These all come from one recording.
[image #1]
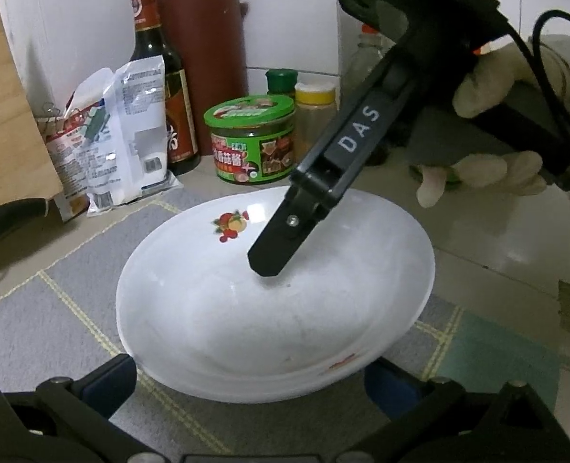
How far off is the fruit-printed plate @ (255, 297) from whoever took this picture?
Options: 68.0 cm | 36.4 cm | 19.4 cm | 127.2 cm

19.4 cm

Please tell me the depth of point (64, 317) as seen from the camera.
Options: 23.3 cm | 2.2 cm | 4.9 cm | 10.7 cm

23.3 cm

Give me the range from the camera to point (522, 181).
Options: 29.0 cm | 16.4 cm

16.4 cm

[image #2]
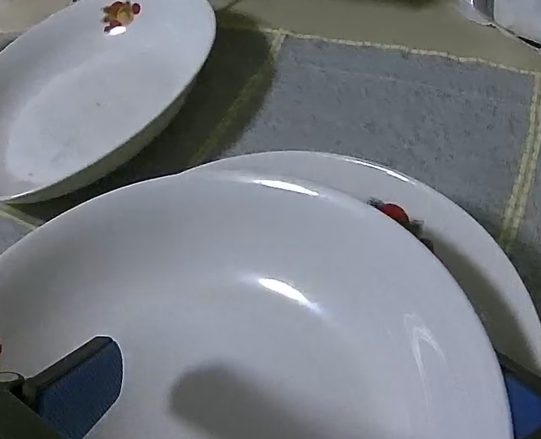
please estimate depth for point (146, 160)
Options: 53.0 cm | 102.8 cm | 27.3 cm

27.3 cm

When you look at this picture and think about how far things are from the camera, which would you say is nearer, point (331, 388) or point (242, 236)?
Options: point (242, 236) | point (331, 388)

point (331, 388)

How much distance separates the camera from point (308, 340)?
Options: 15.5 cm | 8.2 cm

15.5 cm

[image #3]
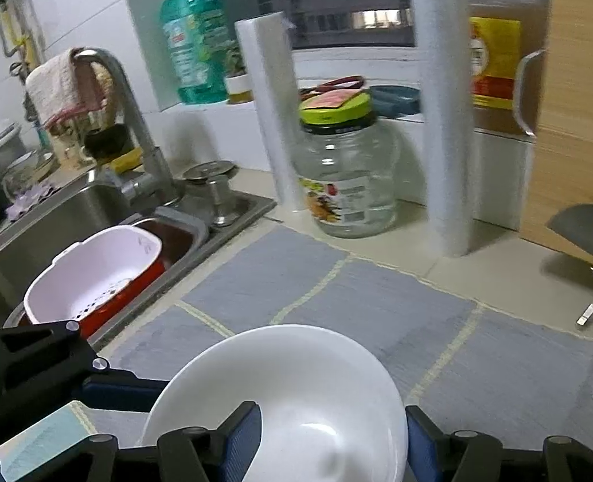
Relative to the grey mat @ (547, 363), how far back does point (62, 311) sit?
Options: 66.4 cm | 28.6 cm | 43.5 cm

28.6 cm

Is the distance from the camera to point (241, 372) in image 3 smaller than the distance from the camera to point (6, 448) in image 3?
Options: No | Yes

Yes

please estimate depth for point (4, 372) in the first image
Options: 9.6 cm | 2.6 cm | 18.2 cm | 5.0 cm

18.2 cm

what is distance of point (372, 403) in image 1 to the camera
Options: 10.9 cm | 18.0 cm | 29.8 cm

18.0 cm

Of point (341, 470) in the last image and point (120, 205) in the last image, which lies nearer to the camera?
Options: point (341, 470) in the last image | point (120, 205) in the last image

point (341, 470) in the last image

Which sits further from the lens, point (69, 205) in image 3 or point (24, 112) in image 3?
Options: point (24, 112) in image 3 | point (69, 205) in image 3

point (24, 112) in image 3

